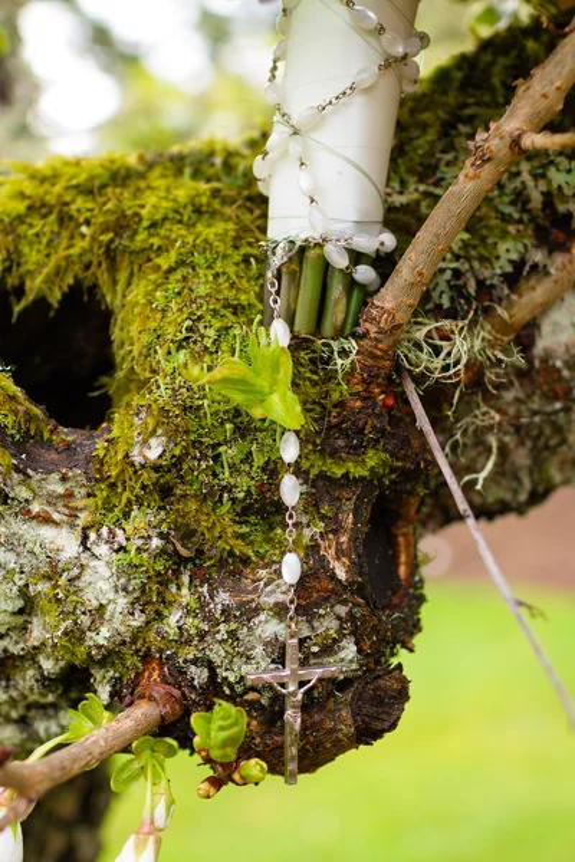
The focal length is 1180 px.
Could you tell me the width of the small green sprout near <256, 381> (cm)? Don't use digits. Two centimetres.
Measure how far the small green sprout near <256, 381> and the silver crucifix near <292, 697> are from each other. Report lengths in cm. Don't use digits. Nine centimetres.
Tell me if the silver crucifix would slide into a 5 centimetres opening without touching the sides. Yes.
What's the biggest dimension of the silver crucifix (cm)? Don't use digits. Four centimetres.
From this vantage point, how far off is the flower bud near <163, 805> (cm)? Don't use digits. Thirty-two centimetres.
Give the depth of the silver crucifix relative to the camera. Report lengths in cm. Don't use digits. Thirty-four centimetres.
